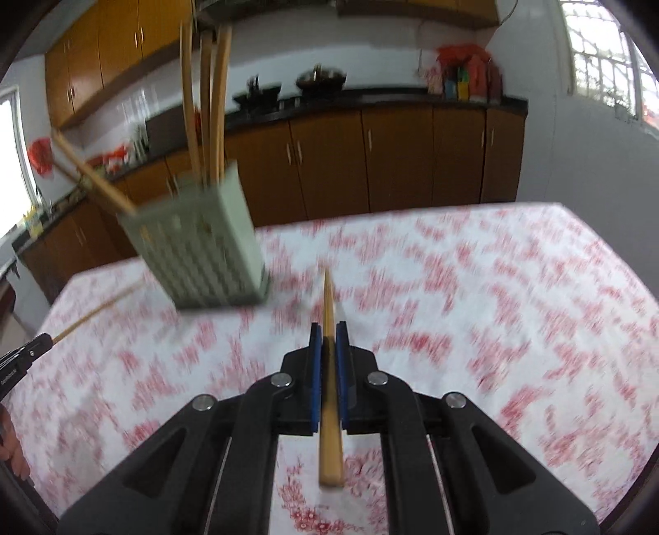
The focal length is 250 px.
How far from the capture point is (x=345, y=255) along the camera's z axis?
32.7 cm

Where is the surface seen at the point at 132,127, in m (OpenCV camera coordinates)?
(-1.607, -1.159, 1.360)

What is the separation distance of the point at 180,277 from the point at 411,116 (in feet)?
4.554

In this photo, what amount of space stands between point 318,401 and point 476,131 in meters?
1.689

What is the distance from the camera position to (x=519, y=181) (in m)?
1.390

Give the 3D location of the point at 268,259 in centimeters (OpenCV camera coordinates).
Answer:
(-8.3, -1.3, 34.3)

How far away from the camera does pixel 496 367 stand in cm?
17.3

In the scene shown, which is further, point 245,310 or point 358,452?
point 245,310

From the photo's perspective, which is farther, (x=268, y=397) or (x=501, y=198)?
(x=501, y=198)

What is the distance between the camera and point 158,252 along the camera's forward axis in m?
0.222

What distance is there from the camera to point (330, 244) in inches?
13.78

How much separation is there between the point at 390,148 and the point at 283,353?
134.9 centimetres

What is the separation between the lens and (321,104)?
1.165 metres

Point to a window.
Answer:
(597,62)

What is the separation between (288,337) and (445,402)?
7.39 inches

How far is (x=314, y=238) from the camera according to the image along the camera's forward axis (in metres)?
0.365

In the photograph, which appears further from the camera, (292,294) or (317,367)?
(292,294)

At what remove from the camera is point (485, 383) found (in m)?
0.164
